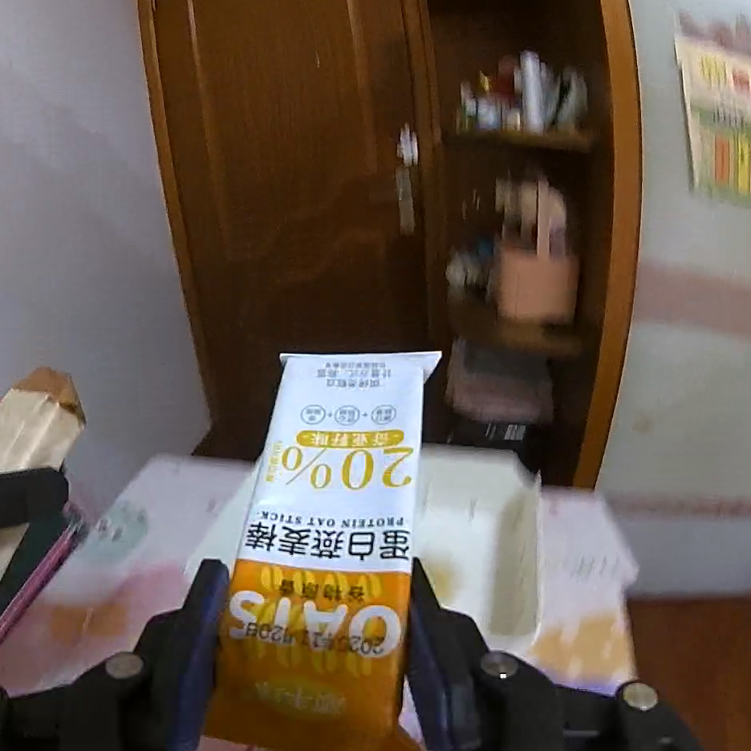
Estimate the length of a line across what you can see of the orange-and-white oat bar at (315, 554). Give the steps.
Physical span ~ 4.0 cm
Endpoints: (238, 551), (412, 560)
Span in the image = sqrt((412 - 238)**2 + (560 - 551)**2) = 174 px
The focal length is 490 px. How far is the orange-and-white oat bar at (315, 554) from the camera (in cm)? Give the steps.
Depth = focal length * physical span / span in the image = 490 * 4.0 / 174 = 11.3 cm
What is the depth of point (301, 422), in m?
0.130
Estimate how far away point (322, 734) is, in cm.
8.8
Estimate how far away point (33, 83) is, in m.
0.822
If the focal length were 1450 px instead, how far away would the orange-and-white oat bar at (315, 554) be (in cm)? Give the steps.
Depth = focal length * physical span / span in the image = 1450 * 4.0 / 174 = 33.3 cm
